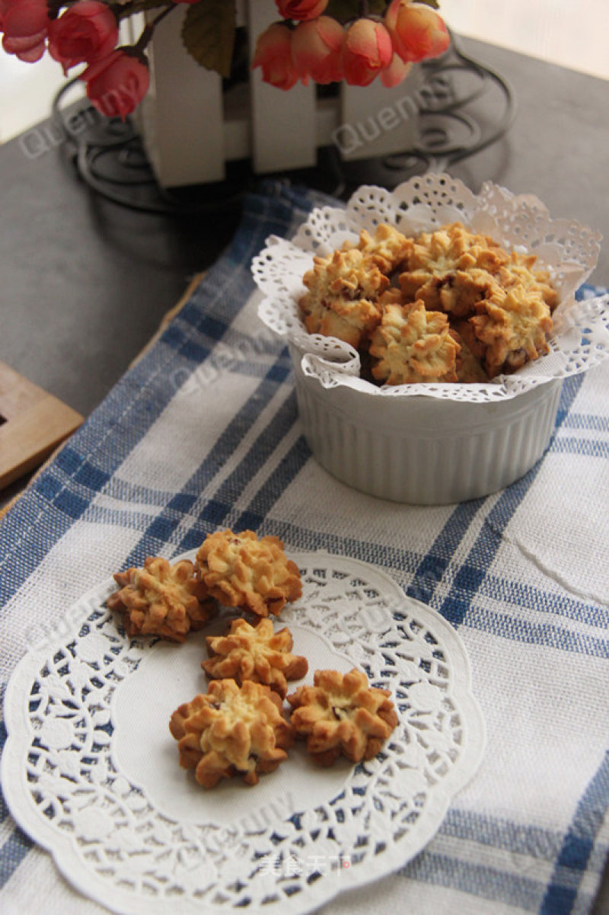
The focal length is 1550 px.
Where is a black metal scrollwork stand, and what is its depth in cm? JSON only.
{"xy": [432, 148], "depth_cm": 86.7}
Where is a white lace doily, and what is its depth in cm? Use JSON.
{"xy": [430, 215], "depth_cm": 68.8}
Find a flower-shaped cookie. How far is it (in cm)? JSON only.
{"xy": [231, 732], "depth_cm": 56.0}
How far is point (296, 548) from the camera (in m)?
0.655
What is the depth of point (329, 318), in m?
0.639
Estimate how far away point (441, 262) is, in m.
0.642
